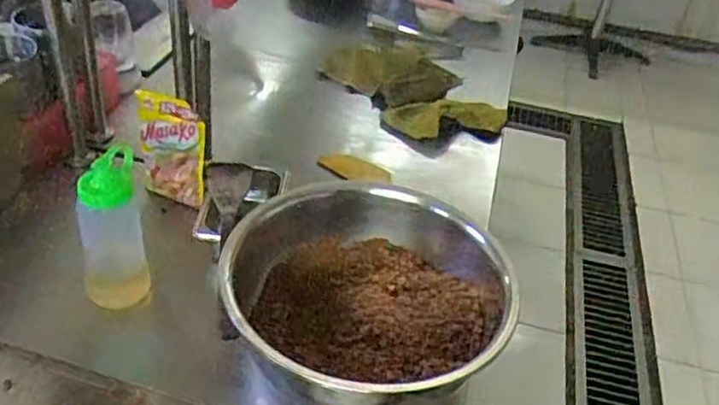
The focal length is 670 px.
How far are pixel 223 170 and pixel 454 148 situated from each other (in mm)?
488

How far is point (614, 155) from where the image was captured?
275.5cm

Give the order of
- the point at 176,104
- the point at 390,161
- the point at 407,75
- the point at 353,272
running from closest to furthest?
1. the point at 353,272
2. the point at 176,104
3. the point at 390,161
4. the point at 407,75

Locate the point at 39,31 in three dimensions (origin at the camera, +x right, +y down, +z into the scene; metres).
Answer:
(-0.517, -0.277, 1.084)

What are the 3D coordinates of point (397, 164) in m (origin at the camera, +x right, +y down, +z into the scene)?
(0.075, -0.075, 1.324)

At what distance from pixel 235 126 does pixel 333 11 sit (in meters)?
0.654

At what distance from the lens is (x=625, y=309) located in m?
2.263

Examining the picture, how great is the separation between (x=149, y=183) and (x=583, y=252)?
1.839 m

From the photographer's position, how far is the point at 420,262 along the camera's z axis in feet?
2.968

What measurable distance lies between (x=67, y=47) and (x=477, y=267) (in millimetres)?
726

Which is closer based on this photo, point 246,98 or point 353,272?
point 353,272

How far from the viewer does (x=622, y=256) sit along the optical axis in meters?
2.458

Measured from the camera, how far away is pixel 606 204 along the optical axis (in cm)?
258.1

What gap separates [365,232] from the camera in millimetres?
908

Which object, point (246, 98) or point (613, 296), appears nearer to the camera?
point (246, 98)

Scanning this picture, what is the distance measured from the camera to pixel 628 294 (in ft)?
7.579

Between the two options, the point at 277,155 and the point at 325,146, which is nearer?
the point at 325,146

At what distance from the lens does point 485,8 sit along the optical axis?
185.2cm

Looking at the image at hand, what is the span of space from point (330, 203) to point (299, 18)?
108.2 cm

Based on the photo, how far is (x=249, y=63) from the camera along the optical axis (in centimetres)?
153.6

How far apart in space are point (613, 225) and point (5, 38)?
84.94 inches

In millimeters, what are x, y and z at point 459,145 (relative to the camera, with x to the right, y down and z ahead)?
(197, -112, 1318)

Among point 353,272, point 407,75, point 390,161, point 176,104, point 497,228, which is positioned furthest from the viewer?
point 497,228
